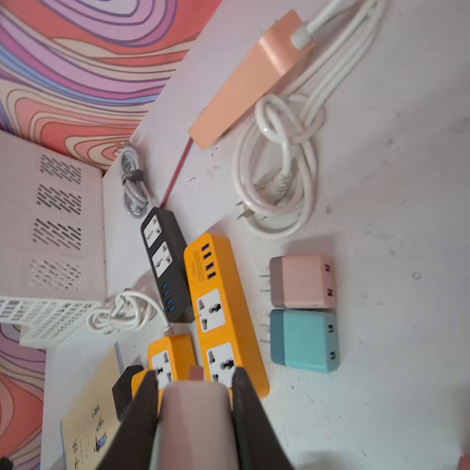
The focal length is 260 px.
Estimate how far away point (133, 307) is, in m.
0.400
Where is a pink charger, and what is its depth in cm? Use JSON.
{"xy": [300, 281], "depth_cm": 22.0}
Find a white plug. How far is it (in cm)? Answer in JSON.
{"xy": [192, 419], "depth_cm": 7.1}
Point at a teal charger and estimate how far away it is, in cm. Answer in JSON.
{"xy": [302, 340], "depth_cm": 20.9}
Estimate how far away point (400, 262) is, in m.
0.192
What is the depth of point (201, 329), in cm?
28.4
